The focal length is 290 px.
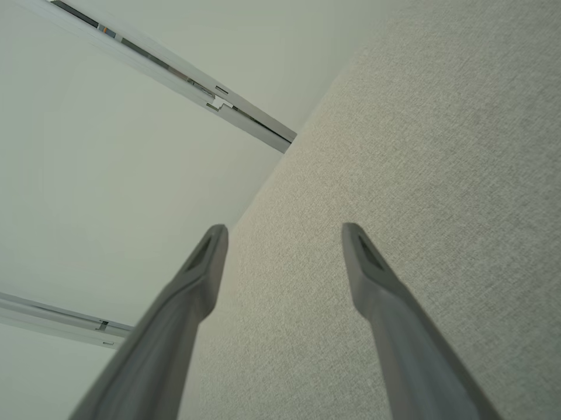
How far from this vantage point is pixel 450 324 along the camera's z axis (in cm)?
17.1

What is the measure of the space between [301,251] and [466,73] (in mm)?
215

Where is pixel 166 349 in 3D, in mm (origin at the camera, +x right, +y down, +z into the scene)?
(-26, 32, 64)

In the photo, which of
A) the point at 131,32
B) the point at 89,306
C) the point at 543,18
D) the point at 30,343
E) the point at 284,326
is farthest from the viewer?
the point at 89,306

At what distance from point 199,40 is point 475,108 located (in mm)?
684

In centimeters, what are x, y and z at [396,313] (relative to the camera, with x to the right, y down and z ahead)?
(3.0, 2.6, 7.4)

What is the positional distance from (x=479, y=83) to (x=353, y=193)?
0.129m

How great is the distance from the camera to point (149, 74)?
2.346 ft

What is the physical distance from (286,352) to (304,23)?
73.3 cm

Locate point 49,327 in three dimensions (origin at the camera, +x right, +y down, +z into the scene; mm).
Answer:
(-826, 422, 982)

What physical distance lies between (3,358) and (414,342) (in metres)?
1.430

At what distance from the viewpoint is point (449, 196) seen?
198 mm

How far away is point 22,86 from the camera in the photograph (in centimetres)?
68.8

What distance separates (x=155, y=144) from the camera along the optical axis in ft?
2.658

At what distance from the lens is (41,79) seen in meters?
0.686

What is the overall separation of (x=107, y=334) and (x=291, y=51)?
1194mm

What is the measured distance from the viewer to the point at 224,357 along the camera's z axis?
1.185ft

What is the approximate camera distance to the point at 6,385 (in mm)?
975

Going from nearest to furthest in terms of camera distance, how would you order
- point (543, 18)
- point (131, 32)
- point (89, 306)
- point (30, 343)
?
point (543, 18), point (131, 32), point (30, 343), point (89, 306)

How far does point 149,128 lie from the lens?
78.5 cm

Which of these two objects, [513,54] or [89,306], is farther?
[89,306]

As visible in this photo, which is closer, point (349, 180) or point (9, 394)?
point (349, 180)

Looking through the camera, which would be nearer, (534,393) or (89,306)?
(534,393)
